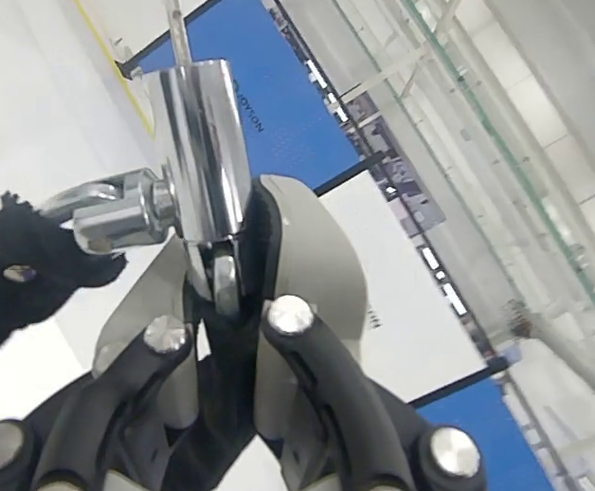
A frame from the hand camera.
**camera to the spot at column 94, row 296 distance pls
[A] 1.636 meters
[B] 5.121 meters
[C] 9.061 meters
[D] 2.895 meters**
[A] 1.636 meters

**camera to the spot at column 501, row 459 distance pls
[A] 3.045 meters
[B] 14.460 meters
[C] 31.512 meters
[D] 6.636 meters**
[A] 3.045 meters

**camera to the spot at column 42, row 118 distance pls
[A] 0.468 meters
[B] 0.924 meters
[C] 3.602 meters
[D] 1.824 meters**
[D] 1.824 meters

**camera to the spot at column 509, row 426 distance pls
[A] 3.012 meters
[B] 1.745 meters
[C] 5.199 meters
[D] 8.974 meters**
[A] 3.012 meters

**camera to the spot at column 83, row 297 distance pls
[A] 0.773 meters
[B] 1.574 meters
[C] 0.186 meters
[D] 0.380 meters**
[B] 1.574 meters

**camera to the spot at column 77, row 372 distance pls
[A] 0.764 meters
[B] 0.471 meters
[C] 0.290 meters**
[B] 0.471 meters

